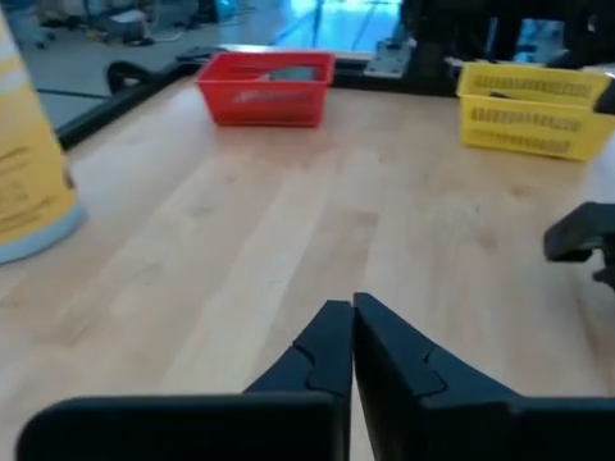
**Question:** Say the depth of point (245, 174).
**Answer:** 0.407 m.

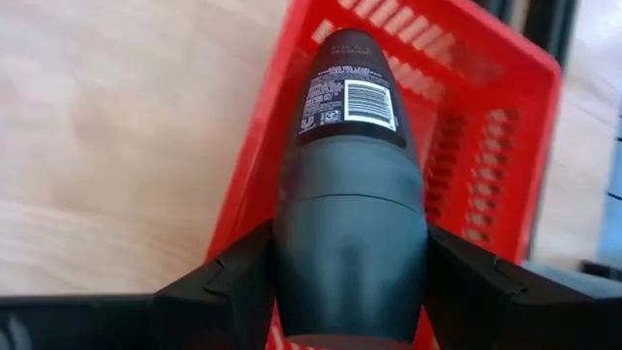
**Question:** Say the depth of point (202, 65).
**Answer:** 0.135 m.

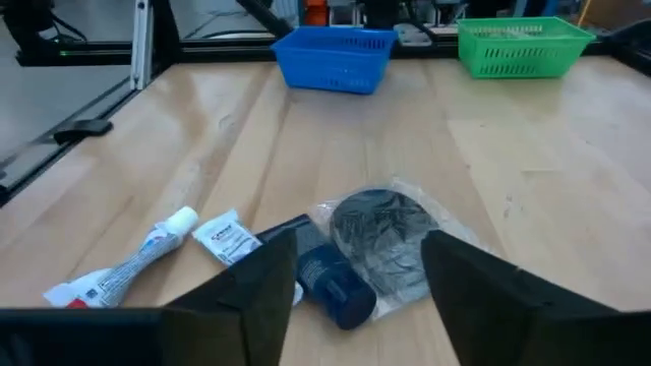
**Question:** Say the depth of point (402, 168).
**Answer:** 0.312 m.

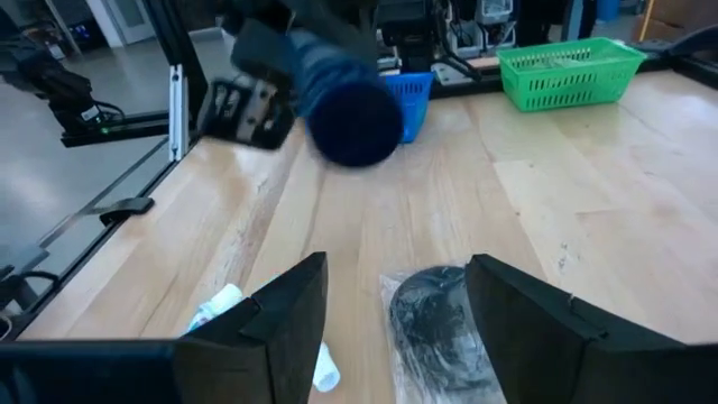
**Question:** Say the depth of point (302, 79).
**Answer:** 0.148 m.

